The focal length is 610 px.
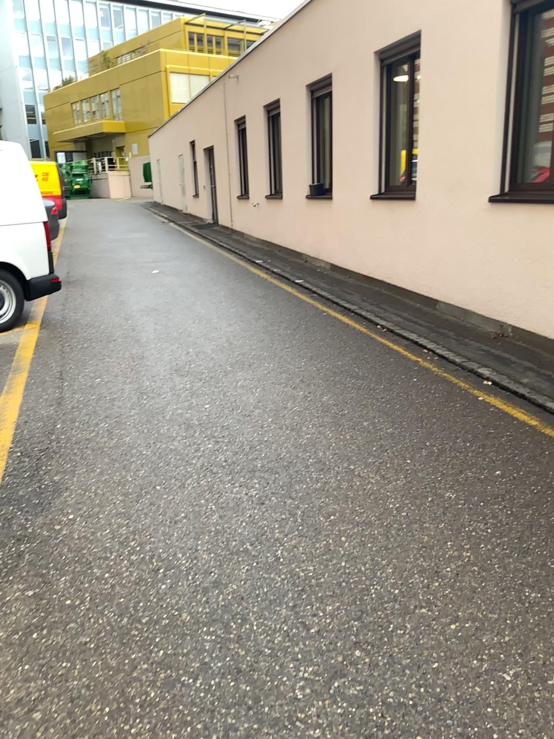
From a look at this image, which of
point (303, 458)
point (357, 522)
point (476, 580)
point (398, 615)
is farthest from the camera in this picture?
point (303, 458)

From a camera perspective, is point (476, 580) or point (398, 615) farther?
point (476, 580)

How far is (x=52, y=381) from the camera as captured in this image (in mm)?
4637

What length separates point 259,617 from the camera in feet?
7.22

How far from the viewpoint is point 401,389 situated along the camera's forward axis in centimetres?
453

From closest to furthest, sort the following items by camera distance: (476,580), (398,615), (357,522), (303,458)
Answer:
(398,615), (476,580), (357,522), (303,458)

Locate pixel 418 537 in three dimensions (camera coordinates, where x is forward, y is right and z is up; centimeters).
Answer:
(270, 63, -77)

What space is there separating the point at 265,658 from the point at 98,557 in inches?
35.2

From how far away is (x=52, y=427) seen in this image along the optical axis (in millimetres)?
3834

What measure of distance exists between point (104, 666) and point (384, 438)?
2188mm

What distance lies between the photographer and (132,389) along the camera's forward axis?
4500 mm

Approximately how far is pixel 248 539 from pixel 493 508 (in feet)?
3.92

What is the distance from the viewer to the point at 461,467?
3359 mm

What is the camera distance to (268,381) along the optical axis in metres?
4.72

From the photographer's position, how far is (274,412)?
13.5 feet

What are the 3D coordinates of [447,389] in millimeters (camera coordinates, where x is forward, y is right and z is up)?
(4531, 1267, -209)

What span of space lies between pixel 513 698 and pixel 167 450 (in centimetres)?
223

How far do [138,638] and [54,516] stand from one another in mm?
953

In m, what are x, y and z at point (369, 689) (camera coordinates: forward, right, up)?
(1.90, 0.29, -1.02)

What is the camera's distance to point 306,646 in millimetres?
2068

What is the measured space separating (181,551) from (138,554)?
0.18m

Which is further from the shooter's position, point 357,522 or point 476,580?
point 357,522

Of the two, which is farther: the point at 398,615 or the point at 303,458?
the point at 303,458
